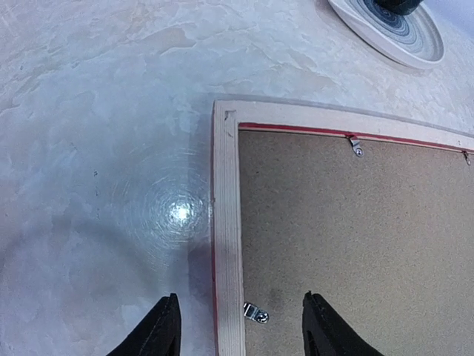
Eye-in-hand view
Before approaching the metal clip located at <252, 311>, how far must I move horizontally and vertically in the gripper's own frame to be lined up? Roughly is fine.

1 cm right, then 4 cm down

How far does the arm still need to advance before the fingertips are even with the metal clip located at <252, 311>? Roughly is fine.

3 cm

